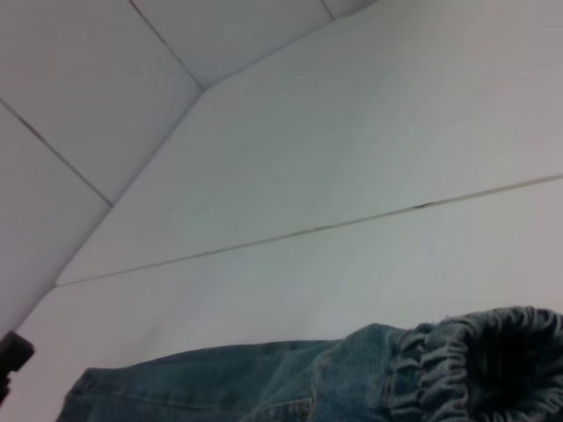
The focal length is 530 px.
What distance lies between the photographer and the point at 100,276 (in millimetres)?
803

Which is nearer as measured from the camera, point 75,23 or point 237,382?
point 237,382

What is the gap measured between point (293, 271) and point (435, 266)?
0.148 metres

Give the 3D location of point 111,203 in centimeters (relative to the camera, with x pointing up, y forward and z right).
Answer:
(1.7, 102.3, -33.5)

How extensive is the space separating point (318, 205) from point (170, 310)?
201 millimetres

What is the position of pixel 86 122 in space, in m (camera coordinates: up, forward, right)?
(0.168, 1.000, -0.373)

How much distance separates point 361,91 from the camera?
2.285ft

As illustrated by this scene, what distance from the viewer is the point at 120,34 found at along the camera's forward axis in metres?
1.072

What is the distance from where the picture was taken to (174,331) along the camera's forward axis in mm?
547

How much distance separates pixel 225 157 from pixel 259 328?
16.87 inches

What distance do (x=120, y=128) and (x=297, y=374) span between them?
0.807 m

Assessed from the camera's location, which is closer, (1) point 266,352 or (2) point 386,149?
(1) point 266,352

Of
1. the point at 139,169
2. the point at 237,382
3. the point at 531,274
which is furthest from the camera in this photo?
the point at 139,169

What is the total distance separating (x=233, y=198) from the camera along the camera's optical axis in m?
0.704

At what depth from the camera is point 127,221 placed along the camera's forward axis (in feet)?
2.986

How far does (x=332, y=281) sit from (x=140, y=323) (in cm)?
27.2

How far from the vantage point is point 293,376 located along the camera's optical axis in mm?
378

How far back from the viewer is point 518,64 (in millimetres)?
513

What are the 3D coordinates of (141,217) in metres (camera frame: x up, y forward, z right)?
(-0.008, 0.878, -0.239)

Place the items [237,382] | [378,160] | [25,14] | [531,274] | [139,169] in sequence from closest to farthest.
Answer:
1. [531,274]
2. [237,382]
3. [378,160]
4. [25,14]
5. [139,169]

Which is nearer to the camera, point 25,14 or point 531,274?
point 531,274

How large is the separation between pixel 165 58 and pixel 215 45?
12.1cm

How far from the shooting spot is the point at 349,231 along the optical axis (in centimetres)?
48.3
